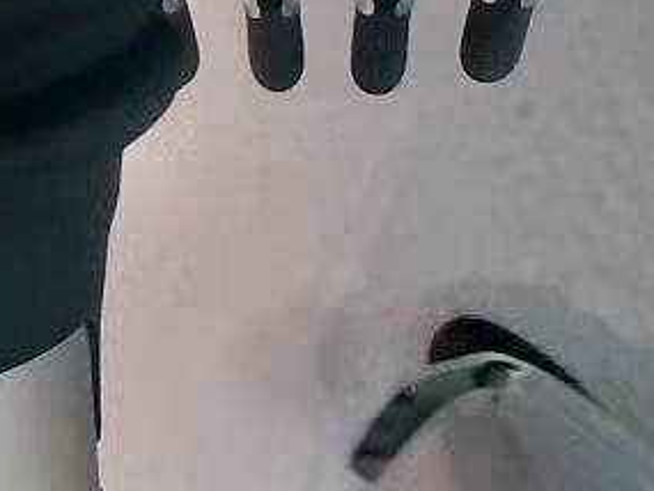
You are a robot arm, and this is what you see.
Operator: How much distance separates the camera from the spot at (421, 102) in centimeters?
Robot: 77.4
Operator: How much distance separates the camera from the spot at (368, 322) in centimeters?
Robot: 76.5
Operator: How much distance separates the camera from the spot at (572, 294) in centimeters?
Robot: 72.6
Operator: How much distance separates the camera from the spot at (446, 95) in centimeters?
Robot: 76.9
